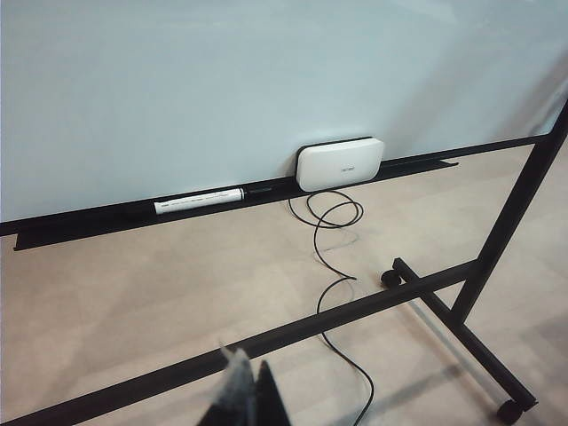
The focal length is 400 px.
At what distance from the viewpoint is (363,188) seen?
1.812m

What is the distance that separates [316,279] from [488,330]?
54.4 centimetres

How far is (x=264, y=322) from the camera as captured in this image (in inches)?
46.46

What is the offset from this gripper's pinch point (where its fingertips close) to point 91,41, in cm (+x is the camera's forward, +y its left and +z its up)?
(26.0, 16.5, 18.9)

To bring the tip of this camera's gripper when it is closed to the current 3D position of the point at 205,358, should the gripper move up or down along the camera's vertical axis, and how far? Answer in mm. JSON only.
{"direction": "down", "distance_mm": 215}

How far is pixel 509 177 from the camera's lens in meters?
2.023

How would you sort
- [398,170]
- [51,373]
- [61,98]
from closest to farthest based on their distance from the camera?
[61,98] → [398,170] → [51,373]

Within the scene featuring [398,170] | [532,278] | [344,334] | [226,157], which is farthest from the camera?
[532,278]

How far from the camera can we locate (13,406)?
0.927 meters

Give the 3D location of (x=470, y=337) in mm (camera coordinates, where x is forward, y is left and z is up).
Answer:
(1085, -480, -331)

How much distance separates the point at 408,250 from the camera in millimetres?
1493

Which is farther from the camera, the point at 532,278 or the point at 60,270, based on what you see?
the point at 532,278

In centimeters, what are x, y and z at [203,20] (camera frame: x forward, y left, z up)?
(38.5, 8.3, 18.4)

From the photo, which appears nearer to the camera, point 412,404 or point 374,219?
point 412,404

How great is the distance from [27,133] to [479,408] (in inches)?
44.22

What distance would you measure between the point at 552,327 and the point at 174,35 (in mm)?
1378

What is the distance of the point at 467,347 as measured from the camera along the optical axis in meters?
1.092

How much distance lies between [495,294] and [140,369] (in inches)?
44.25

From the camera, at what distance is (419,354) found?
1.139 m

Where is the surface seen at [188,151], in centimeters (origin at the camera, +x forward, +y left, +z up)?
(45.7, 11.7, 7.1)

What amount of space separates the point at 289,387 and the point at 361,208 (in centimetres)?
85.7

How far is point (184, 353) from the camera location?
1076mm

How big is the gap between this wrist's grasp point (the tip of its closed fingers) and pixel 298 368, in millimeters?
1048

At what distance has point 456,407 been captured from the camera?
1.021 metres

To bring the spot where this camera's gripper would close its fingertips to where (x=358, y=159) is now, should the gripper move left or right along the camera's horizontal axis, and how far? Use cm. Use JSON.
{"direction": "right", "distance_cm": 10.0}

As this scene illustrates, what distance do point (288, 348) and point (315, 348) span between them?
7.5 cm

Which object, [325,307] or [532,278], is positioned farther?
[532,278]
